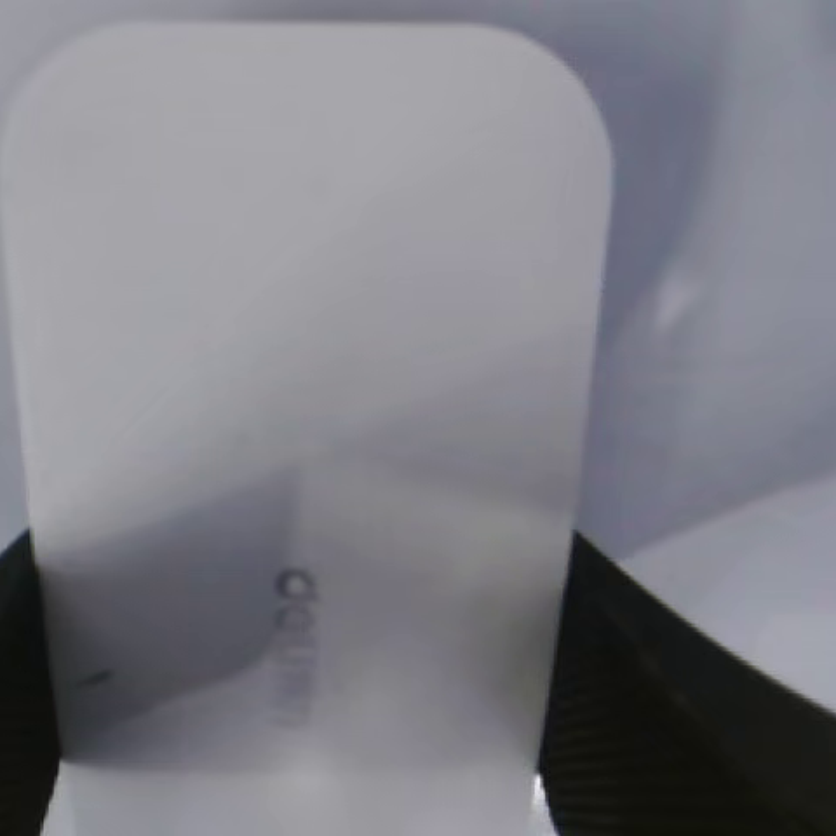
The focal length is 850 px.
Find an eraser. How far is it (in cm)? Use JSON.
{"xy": [303, 385], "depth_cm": 9.0}
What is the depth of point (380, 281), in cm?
8.7
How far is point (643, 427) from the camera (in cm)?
13.3
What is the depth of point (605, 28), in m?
0.113
